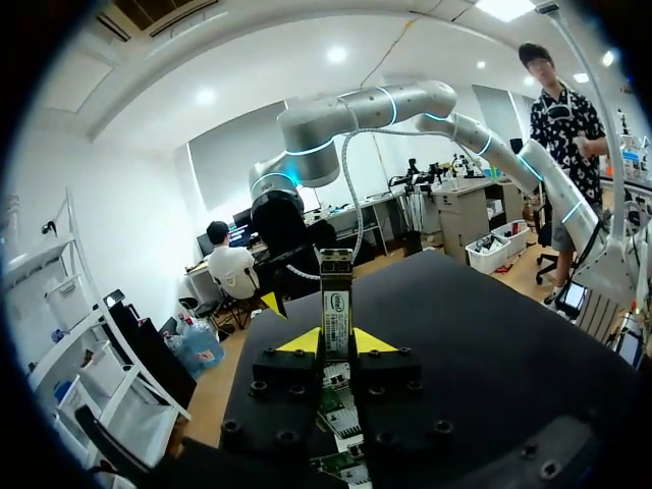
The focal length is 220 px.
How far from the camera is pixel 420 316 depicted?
44.0 centimetres

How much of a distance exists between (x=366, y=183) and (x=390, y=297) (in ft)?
8.719

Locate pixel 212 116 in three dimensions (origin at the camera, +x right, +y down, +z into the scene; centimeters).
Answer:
(-167.8, -180.3, 214.0)

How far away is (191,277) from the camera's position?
235.7 centimetres

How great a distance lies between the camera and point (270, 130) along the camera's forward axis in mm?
2632

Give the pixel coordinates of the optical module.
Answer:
(335, 306)

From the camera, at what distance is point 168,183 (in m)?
2.319

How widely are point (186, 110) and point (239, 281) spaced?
211.4cm

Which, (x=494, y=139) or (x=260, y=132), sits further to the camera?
(x=260, y=132)

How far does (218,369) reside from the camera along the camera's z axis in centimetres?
148.1

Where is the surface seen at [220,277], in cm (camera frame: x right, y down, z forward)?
(-115.2, 28.2, 190.9)

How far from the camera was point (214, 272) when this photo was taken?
1.914 m

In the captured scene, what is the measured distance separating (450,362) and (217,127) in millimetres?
3597

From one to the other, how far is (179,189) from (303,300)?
3.203 meters

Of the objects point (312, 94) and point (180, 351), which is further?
point (312, 94)

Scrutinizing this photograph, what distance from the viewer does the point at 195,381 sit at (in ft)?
4.223

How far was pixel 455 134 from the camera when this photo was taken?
47.6cm

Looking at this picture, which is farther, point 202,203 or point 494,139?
point 202,203
